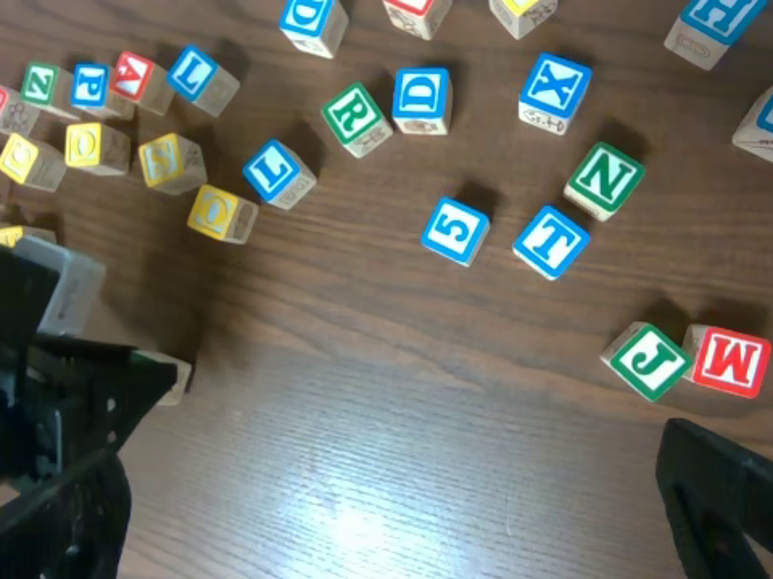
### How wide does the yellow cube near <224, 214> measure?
39 millimetres wide.

